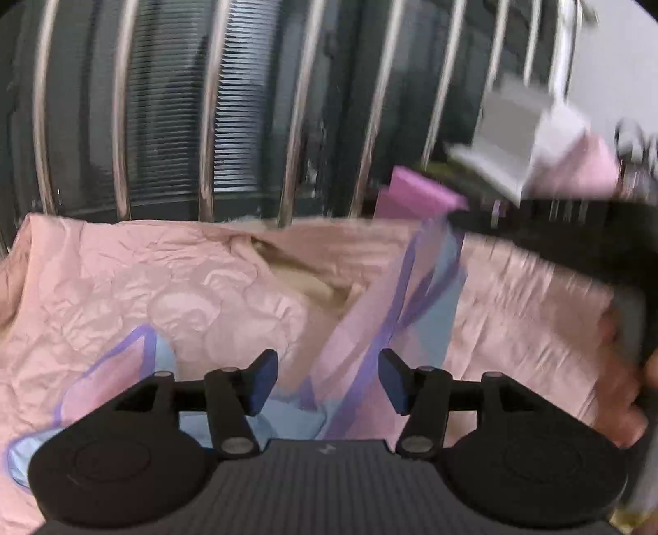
* **pixel of the pink quilt:** (123, 280)
* **distance from the point at (418, 82) to the point at (339, 62):** 16 cm
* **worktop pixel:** can't see any worktop
